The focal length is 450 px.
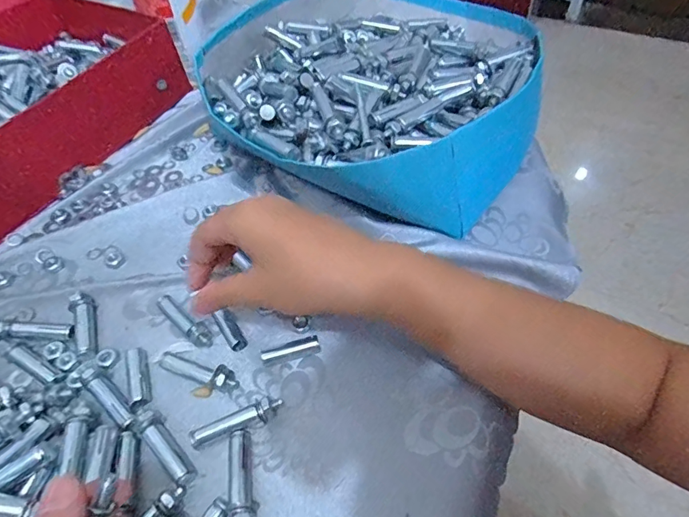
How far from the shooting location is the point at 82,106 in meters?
0.441

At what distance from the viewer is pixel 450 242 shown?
345 millimetres

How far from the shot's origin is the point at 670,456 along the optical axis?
0.254 metres

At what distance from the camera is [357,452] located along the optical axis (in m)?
0.270

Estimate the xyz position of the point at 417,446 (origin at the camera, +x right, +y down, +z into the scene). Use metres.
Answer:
(0.045, 0.113, 0.268)

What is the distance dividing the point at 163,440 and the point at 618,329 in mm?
293

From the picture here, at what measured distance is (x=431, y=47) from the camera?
40.6 centimetres

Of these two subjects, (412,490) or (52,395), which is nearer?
(412,490)

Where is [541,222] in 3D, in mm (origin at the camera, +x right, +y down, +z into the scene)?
(171, -31, 381)

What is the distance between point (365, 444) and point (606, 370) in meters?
0.151

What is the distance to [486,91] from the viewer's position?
354mm

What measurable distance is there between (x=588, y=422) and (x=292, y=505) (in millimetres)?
188

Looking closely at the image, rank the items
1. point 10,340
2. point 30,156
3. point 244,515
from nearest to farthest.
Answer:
point 244,515 < point 10,340 < point 30,156

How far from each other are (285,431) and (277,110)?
23.4 cm

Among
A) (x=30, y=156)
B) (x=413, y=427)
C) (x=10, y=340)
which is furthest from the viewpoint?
(x=30, y=156)

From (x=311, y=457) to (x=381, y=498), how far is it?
0.153ft

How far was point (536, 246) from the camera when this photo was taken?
1.184ft

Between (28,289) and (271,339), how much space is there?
19.4 cm

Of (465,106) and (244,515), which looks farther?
(465,106)

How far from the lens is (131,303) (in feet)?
1.133

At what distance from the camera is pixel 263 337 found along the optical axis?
0.325 m

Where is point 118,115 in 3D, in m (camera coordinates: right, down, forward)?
(-0.221, -0.141, 0.464)

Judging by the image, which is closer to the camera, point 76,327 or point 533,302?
point 533,302
